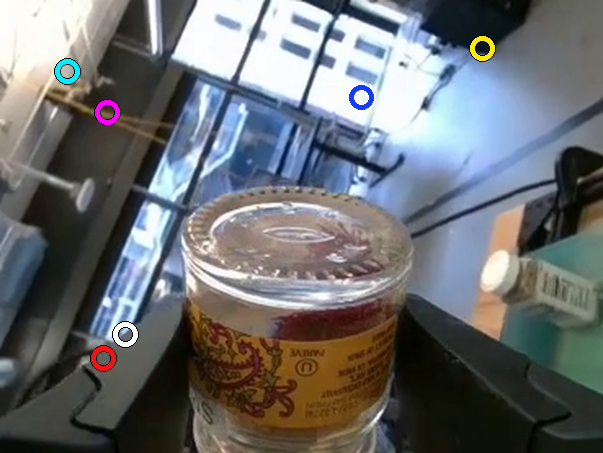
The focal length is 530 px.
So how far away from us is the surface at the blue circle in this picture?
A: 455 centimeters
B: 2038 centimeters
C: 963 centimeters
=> A
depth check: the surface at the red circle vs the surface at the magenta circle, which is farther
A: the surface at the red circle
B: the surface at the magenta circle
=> B
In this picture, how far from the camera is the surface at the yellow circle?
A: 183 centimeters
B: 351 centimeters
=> B
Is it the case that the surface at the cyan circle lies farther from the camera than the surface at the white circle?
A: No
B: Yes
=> B
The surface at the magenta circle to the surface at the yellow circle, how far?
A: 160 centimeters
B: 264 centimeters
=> B
